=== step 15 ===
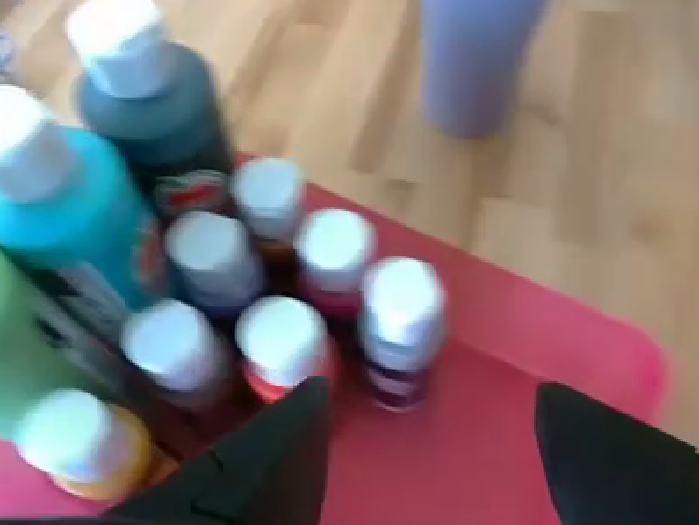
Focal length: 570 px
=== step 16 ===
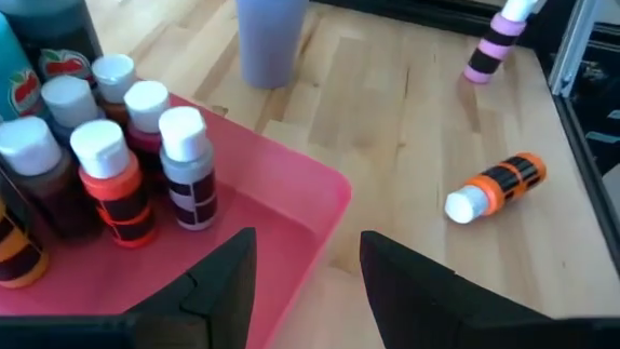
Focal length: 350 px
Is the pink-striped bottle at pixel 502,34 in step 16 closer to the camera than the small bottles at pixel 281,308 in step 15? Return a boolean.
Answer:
False
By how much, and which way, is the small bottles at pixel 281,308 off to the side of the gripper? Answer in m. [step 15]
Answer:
0.046 metres left
